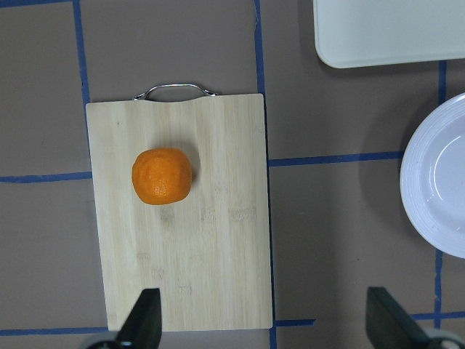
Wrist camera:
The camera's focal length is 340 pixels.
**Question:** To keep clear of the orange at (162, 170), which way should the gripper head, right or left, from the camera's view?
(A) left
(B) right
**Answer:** (B) right

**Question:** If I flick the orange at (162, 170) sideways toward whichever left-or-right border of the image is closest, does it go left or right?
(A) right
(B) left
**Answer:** (B) left

